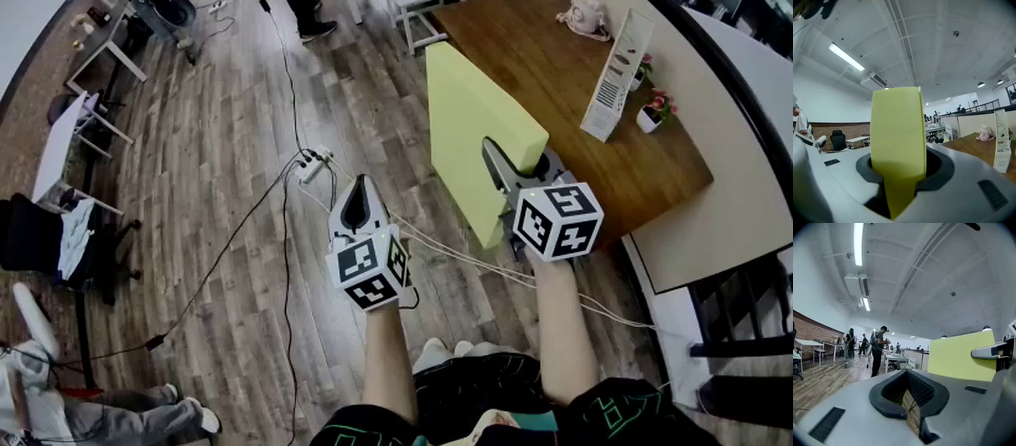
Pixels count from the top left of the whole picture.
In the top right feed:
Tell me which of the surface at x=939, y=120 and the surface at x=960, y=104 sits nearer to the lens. surface at x=939, y=120
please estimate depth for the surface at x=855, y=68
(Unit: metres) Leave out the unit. 1.92
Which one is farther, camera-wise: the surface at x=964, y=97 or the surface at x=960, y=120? surface at x=964, y=97
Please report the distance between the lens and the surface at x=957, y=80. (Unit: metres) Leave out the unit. 3.86
